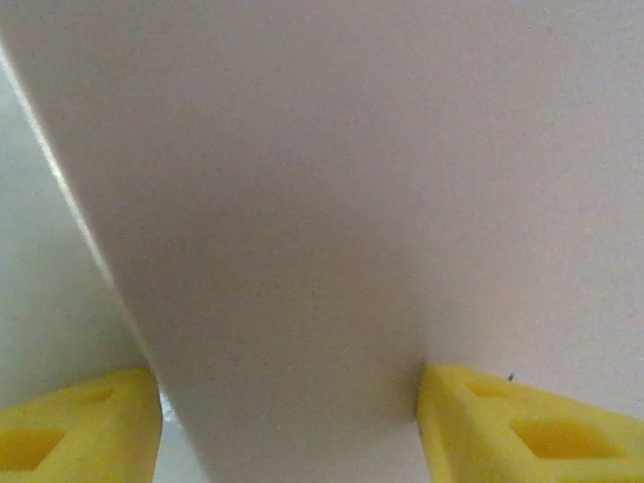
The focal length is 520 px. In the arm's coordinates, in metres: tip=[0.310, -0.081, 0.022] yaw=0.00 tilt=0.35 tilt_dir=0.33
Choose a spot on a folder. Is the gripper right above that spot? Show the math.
Folder: pixel (386, 147)
Spot straight below the gripper: (287, 385)
Error right in the image ≈ 0.019 m
Error up in the image ≈ 0.042 m
Image right, in the arm's axes = (cos(yaw), sin(yaw)) = (cos(0.00), sin(0.00)) = (1.000, 0.000)
Image up, in the arm's axes = (-sin(yaw), cos(yaw)) = (0.000, 1.000)
Move = error right * image right + error up * image up = 0.019 * (1.000, 0.000) + 0.042 * (0.000, 1.000) = (0.019, 0.042) m
Goal = tip + move = (0.310, -0.081) + (0.019, 0.042) = (0.329, -0.039) m
Distance to move = sqrt(0.019^2 + 0.042^2) = 0.046 m
Lined up (within 0.02 m)? 0.046 >= 0.02, so no
